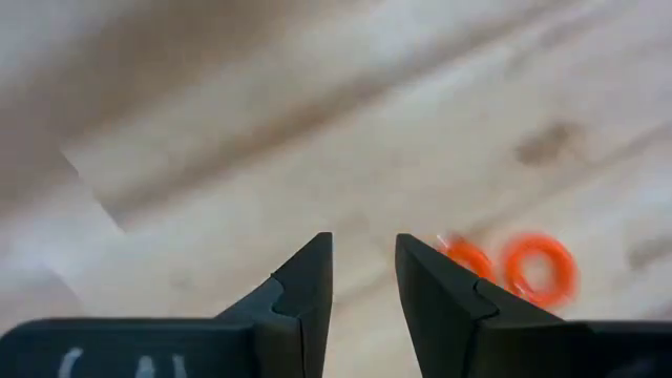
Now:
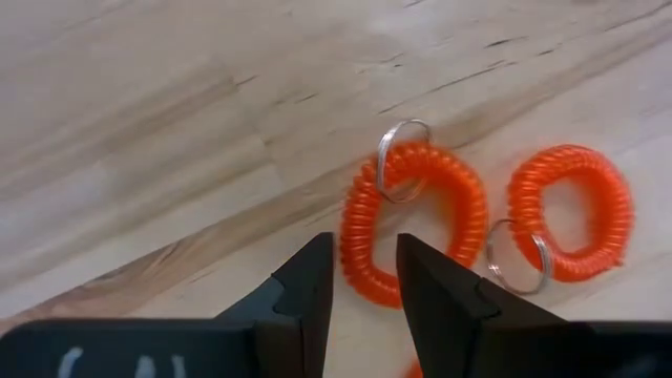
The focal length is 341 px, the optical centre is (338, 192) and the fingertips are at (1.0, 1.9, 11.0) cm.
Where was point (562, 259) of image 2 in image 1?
[535, 297]
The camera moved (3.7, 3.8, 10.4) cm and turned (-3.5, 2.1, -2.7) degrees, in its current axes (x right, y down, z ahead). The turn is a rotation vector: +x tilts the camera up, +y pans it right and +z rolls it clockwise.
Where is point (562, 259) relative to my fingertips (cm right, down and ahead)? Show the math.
Same point in image 1: (535, 297)
Lens distortion: small
With the camera's turn undone = (535, 297) rotated by (3.5, -2.1, 2.7) degrees = (511, 281)
Disparity in x = 511 − 562 = -51 px
Pixels from centre = 511 − 338 = 173 px
Depth = (focal length × move right − pixels from centre × move ahead) / disparity = (341 × 3.7 − 173 × 10.4) / (-51) = (1261.7 − 1799.2) / (-51) = -537.5 / (-51) = 10.5 cm
Right of the camera = (x − centre x) × depth / focal length = (562 − 338) × 10.5 / 341 = 6.9 cm
Down from the camera = (y − centre y) × depth / focal length = (259 − 192) × 10.5 / 341 = 2.1 cm
Offset = (right, down, depth) − fingertips = (6.9, 2.1, 10.5) − (1.0, 1.9, 11.0) = (5.9, 0.2, -0.5) cm
Between the fingers? no
